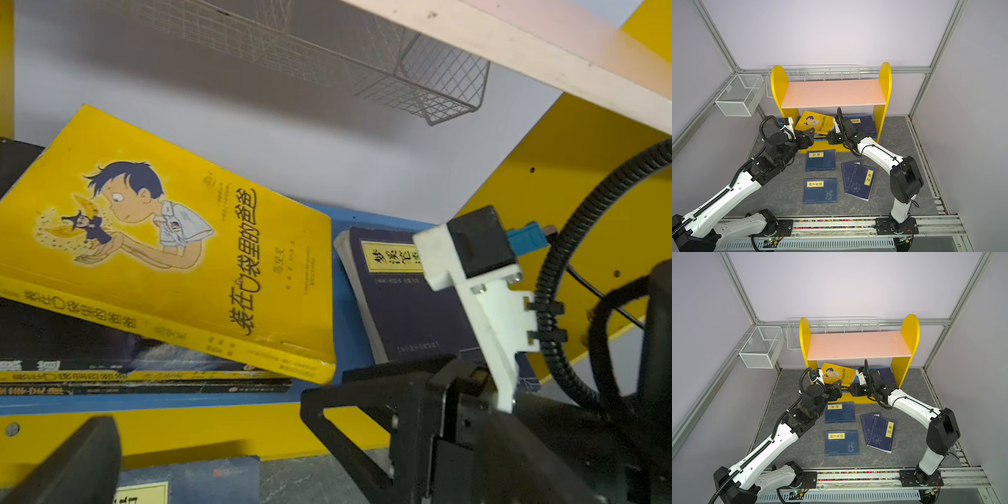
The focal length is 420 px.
fingertip-to-cartoon boy at pixel (148, 254) distance - 18.9 cm
